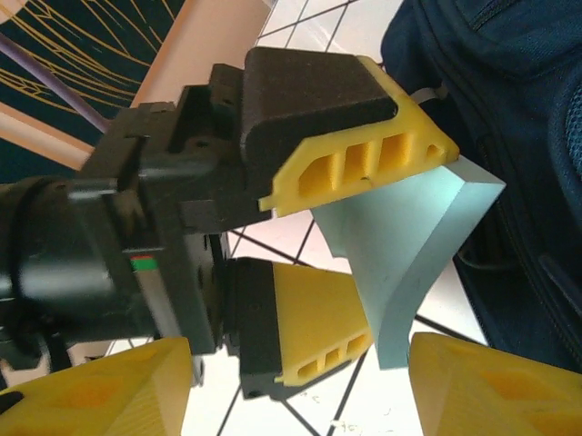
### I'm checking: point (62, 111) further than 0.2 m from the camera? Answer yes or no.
yes

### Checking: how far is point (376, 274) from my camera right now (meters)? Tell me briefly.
It's roughly 0.120 m from the lens.

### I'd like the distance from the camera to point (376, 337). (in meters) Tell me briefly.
It's roughly 0.121 m from the lens.

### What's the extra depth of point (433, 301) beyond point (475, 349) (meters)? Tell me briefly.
Roughly 0.141 m farther from the camera.

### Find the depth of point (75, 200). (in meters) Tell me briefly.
Around 0.074 m.

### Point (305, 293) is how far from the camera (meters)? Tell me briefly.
Maybe 0.159 m.

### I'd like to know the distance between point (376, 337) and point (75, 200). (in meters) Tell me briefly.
I get 0.098 m.

